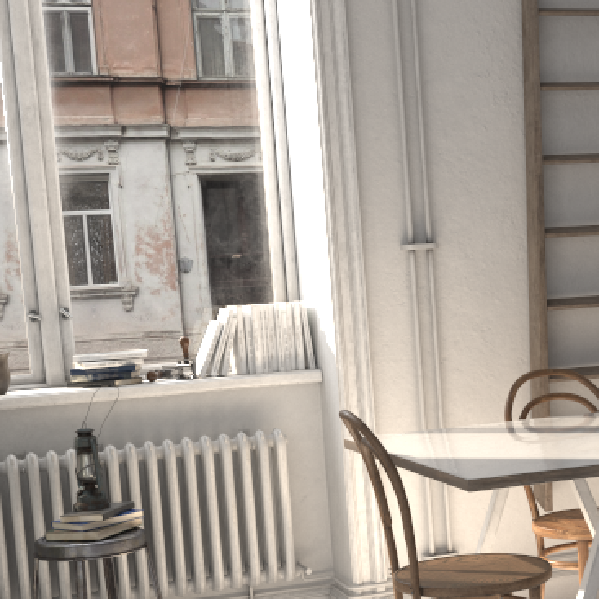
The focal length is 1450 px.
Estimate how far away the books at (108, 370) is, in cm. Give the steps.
Edges: (69, 373), (139, 368)
True size ≈ 24.3 cm
Apparent size = √((139 − 69)² + (373 − 368)²) = 70 px
Depth = focal length × true size / apparent size = 1450 × 24.3 / 70 = 503.4 cm
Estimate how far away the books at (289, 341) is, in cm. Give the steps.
Edges: (288, 302), (294, 371)
True size ≈ 25.1 cm
Apparent size = √((294 − 288)² + (371 − 302)²) = 69 px
Depth = focal length × true size / apparent size = 1450 × 25.1 / 69 = 527.5 cm
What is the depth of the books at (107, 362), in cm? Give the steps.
Edges: (73, 361), (143, 360)
True size ≈ 24.4 cm
Apparent size = √((143 − 73)² + (361 − 360)²) = 70 px
Depth = focal length × true size / apparent size = 1450 × 24.4 / 70 = 505.4 cm
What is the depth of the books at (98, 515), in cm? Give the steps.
Edges: (54, 527), (139, 509)
True size ≈ 27.1 cm
Apparent size = √((139 − 54)² + (527 − 509)²) = 87 px
Depth = focal length × true size / apparent size = 1450 × 27.1 / 87 = 451.7 cm
